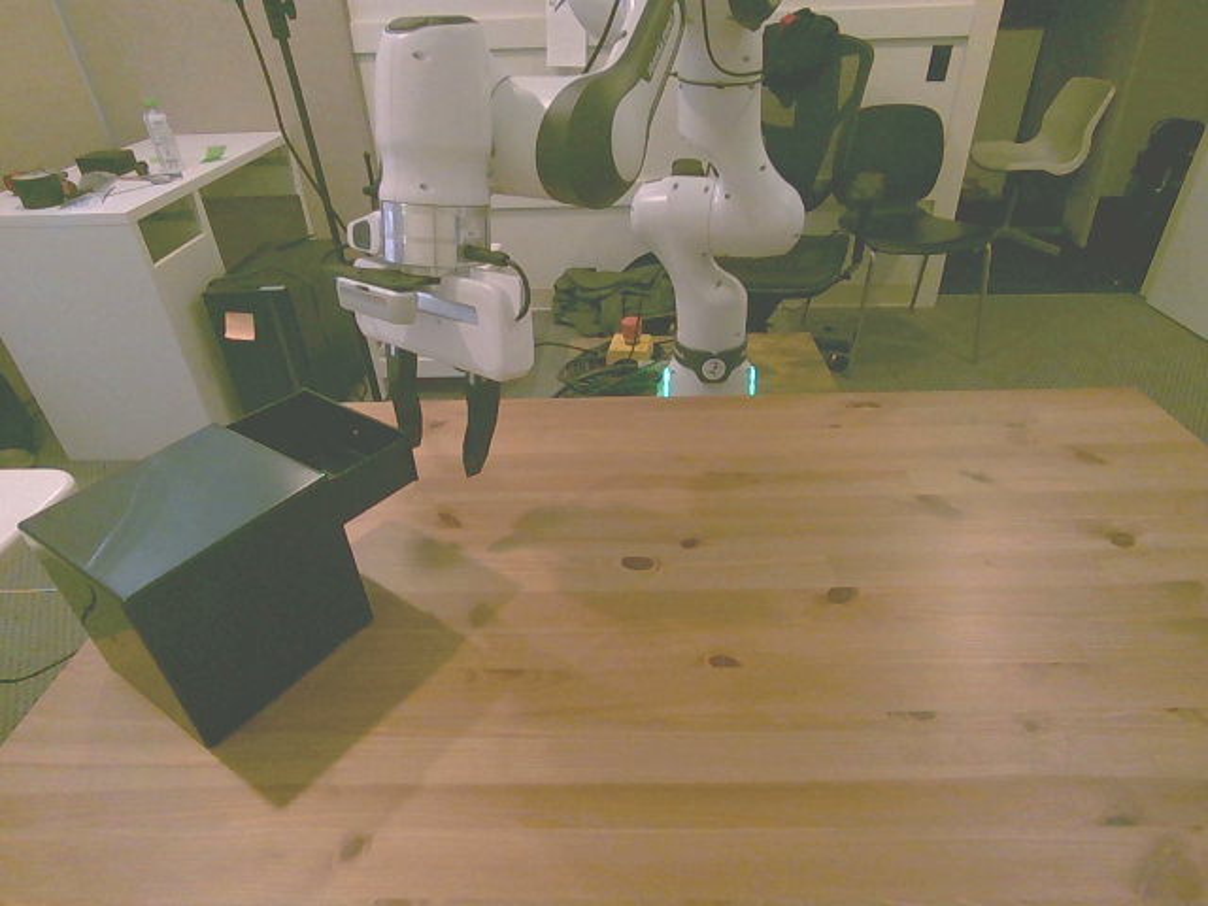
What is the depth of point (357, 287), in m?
0.65
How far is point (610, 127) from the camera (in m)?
0.55
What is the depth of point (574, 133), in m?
0.55
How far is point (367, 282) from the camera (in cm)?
64.0
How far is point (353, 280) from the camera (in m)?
0.64
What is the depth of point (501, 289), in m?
0.54
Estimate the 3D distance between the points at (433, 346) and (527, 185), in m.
0.15
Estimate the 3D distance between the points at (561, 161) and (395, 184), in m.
0.12
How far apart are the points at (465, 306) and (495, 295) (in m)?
0.04
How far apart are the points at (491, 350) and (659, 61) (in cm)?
29.0
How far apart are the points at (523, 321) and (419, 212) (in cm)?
11.0
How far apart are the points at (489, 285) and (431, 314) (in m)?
0.08
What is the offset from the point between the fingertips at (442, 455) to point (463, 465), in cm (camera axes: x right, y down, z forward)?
2.6, 0.8, -3.6
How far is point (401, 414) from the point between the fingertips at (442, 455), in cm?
5.5
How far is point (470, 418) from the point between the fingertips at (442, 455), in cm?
7.6
